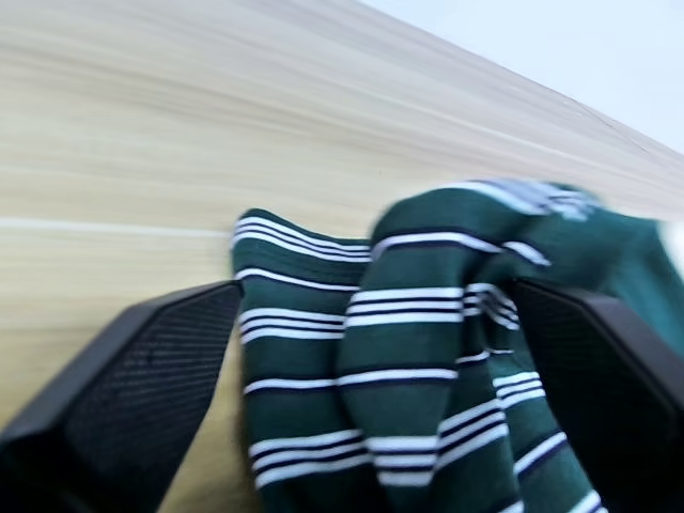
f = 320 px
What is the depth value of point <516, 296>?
8.8 cm
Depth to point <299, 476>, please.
7.5 cm
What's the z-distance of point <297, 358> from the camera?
9.0 cm
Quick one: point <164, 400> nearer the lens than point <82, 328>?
yes
